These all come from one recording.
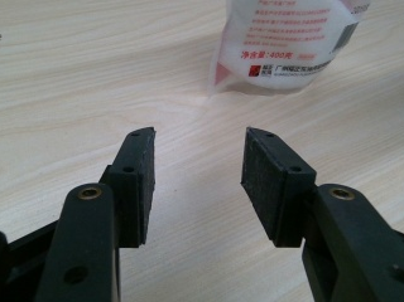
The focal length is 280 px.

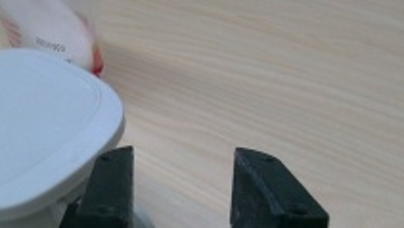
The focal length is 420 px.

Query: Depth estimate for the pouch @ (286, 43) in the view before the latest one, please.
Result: 0.190m
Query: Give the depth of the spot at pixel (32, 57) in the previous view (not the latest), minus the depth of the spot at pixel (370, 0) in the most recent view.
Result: -0.236m
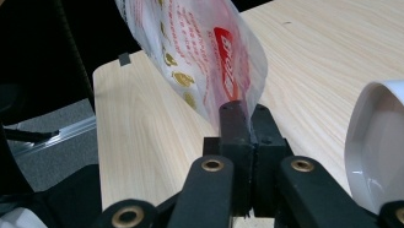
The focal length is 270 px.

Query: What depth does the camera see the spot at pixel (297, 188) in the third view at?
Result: 0.062m
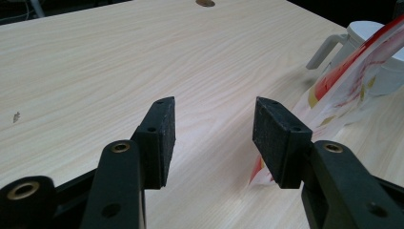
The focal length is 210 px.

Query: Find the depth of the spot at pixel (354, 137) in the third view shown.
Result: 0.143m
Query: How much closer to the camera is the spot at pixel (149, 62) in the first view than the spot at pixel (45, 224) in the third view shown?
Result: 0.134m
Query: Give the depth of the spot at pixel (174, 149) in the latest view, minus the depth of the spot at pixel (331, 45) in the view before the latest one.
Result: -0.174m
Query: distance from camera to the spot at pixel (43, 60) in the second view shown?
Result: 0.174m
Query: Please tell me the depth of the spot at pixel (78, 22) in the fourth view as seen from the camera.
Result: 0.380m
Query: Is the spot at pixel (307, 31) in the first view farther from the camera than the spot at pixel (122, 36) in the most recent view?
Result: nope
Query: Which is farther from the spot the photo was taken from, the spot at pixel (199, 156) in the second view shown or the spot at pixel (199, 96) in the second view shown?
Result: the spot at pixel (199, 96) in the second view shown
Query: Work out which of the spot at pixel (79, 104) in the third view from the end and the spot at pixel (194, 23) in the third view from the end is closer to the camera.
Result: the spot at pixel (79, 104) in the third view from the end
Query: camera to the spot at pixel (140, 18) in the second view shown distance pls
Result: 0.433m
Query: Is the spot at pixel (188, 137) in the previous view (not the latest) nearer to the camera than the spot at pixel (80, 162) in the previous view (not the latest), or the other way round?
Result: the spot at pixel (188, 137) in the previous view (not the latest)
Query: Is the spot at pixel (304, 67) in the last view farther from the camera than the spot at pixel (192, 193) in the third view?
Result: yep
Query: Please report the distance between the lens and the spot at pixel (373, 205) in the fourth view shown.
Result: 0.051m
